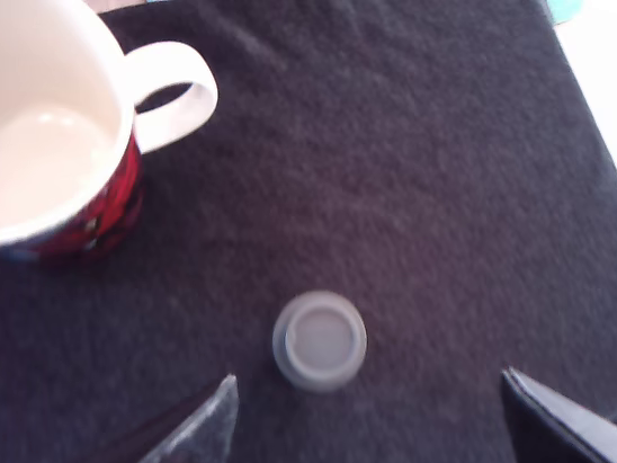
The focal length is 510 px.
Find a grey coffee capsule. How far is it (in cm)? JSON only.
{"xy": [320, 339], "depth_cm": 19.3}
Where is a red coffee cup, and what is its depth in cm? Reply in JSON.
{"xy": [62, 147], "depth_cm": 21.0}
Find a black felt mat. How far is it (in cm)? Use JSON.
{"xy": [432, 170], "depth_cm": 26.3}
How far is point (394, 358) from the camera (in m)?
0.24
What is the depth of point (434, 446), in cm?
23.9
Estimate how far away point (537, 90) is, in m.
0.29
